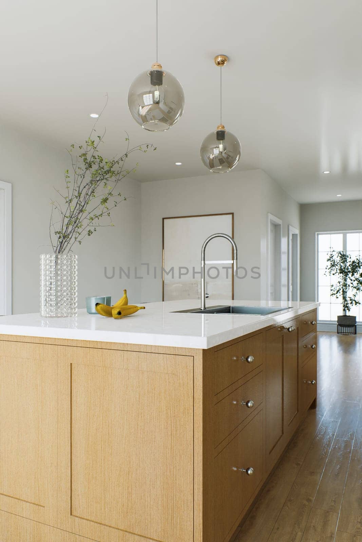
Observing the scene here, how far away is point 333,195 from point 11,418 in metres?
7.53

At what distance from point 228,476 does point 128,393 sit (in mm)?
467

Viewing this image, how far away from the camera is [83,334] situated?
146cm

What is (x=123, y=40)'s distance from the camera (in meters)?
2.61

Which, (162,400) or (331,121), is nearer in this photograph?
(162,400)

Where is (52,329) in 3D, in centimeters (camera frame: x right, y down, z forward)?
(-47, 21, 152)

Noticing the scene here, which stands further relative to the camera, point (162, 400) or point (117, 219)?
point (117, 219)

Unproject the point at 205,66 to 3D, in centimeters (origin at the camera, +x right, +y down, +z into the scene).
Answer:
(17, -143, 292)

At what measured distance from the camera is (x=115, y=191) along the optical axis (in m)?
5.89

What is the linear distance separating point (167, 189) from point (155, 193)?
0.21 metres

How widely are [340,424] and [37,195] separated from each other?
3.55 m

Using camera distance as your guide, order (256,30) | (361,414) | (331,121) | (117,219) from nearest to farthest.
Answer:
1. (256,30)
2. (361,414)
3. (331,121)
4. (117,219)

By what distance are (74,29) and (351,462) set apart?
9.89 ft

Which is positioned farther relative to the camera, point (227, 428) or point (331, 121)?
point (331, 121)

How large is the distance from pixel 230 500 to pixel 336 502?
77cm

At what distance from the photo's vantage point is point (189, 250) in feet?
20.4

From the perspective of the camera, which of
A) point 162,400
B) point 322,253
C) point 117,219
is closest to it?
point 162,400

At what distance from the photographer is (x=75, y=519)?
148 centimetres

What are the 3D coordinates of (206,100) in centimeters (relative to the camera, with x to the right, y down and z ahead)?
(21, -142, 348)

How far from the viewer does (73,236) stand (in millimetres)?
5012

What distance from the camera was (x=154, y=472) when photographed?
53.1 inches

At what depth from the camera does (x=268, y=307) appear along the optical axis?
273 centimetres

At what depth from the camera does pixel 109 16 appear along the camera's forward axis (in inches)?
93.6
